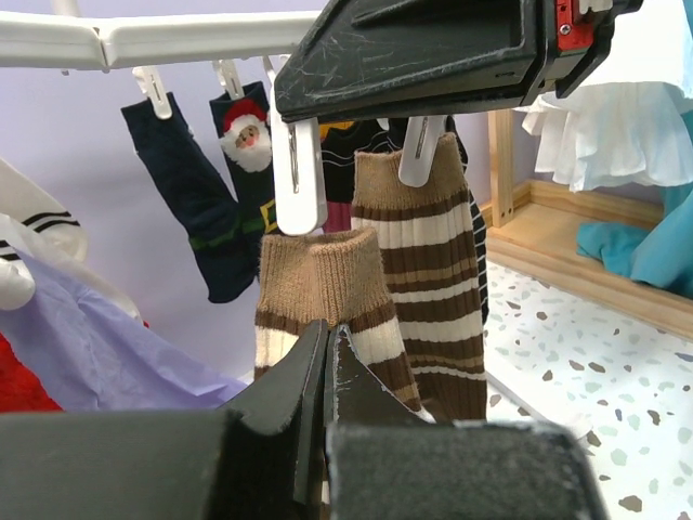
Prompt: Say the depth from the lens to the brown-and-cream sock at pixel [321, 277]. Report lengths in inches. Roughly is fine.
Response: 6 inches

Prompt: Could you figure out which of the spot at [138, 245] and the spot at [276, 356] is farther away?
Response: the spot at [138, 245]

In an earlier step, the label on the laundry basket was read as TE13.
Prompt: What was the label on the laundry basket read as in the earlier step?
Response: TE13

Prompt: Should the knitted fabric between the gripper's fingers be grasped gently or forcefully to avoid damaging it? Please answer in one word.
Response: Gently

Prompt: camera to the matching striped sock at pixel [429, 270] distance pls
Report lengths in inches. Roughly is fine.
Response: 9 inches

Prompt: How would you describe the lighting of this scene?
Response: Bright and fairly even

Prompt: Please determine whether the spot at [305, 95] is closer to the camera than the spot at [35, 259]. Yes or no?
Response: yes

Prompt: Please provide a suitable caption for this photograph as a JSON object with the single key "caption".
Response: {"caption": "A robotic gripper grasps a striped sock beneath a white hanging rack with clips"}

